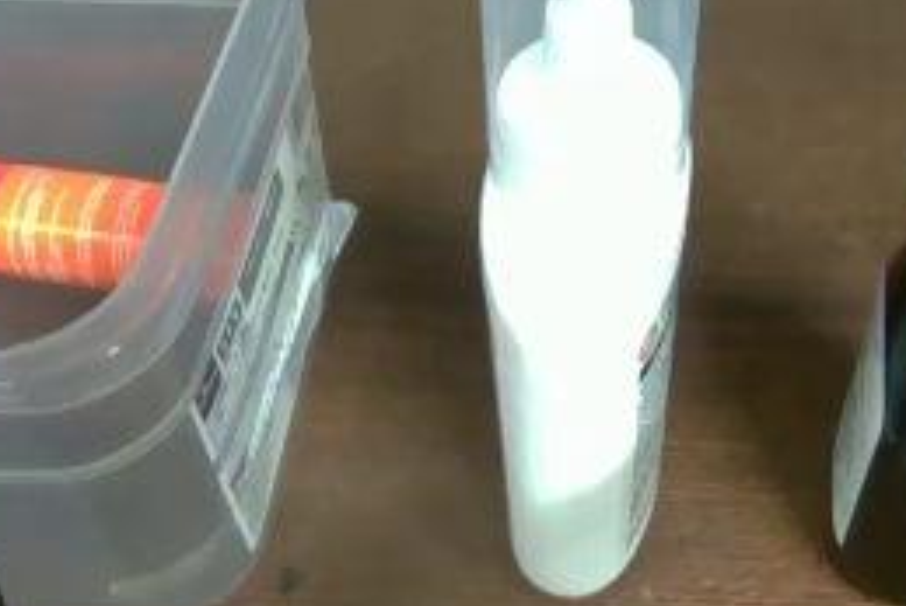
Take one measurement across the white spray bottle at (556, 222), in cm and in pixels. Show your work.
Real size ≈ 2.9 cm
Endpoints: (484, 222), (683, 222)
Size in pixels = 683 - 484 = 199 px
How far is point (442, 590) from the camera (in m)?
0.23
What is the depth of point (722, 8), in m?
0.36
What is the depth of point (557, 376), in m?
0.17
